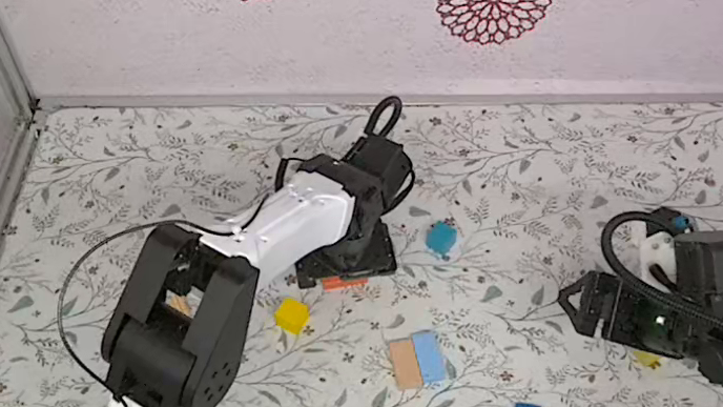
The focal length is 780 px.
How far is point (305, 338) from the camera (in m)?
0.979
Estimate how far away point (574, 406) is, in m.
0.922
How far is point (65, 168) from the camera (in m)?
1.162
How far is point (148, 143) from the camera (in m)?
1.189
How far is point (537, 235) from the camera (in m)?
1.080
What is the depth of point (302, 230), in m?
0.684
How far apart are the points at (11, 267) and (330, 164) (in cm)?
53.4
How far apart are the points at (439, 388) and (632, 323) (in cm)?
25.6
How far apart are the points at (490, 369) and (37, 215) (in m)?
0.656
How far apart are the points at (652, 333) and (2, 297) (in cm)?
79.3
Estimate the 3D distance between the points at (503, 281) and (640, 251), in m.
0.243
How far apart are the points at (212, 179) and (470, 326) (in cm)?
42.9
